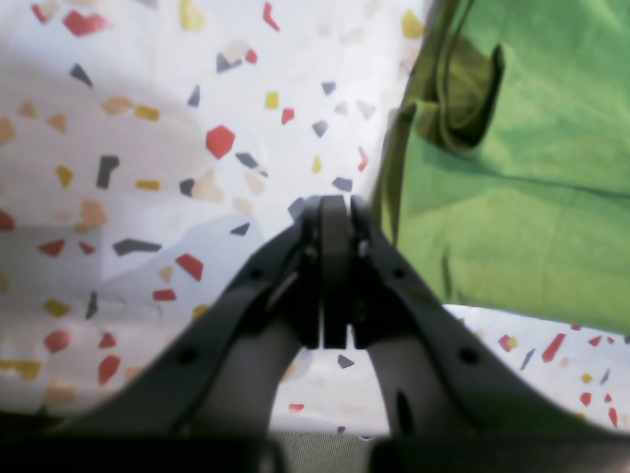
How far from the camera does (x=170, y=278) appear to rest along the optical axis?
17.2 centimetres

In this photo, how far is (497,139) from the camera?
0.177 metres

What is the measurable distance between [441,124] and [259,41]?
93 millimetres

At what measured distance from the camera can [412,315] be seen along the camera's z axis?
0.240 feet

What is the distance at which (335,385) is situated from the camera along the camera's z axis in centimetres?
19.3

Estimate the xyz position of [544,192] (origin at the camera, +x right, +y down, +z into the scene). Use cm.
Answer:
(13.3, -2.6, 19.9)

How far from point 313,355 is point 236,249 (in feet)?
0.229

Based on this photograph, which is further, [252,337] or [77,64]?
[77,64]

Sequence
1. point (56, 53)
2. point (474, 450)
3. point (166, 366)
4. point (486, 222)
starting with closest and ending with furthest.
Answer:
1. point (474, 450)
2. point (166, 366)
3. point (56, 53)
4. point (486, 222)

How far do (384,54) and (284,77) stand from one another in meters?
0.050

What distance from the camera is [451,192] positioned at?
0.185 m

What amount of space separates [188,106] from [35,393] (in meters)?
0.140

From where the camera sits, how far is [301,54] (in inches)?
6.48

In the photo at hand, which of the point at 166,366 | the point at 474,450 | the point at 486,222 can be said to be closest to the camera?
the point at 474,450

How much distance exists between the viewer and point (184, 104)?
0.527 ft

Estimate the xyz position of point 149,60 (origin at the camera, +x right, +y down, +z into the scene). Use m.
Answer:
(-0.070, -0.075, 0.155)

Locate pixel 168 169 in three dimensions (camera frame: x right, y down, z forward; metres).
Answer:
(-0.066, -0.030, 0.164)

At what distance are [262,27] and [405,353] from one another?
0.151m

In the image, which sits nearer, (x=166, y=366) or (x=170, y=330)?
(x=166, y=366)

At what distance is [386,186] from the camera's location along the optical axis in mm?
181

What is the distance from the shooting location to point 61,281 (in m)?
0.162

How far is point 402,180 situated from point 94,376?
0.170m

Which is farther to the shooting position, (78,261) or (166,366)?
(78,261)
